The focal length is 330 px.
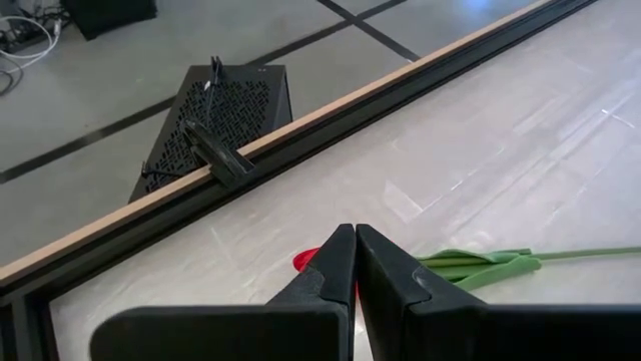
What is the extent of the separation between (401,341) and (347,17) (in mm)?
2038

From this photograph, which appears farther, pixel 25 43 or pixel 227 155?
pixel 25 43

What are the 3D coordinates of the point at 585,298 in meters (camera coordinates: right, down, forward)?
(0.157, 0.069, 0.192)

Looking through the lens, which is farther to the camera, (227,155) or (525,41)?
(525,41)

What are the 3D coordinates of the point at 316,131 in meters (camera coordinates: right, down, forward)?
(-0.006, -0.041, 0.257)

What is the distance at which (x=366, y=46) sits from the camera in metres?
1.674

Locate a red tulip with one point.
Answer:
(302, 262)

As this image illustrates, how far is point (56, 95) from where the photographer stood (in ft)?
5.322

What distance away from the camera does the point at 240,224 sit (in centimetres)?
22.9

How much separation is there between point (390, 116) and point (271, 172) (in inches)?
4.28

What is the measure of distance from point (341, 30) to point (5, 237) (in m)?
1.753

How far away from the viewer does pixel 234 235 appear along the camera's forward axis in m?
0.225

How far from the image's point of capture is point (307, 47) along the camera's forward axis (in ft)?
5.542

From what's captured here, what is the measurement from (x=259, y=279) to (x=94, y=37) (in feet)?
7.532

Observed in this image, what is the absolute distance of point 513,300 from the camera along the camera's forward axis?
0.636 feet

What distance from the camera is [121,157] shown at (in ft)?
4.585

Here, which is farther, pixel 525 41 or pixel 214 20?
pixel 214 20

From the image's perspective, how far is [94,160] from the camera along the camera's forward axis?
4.585 feet
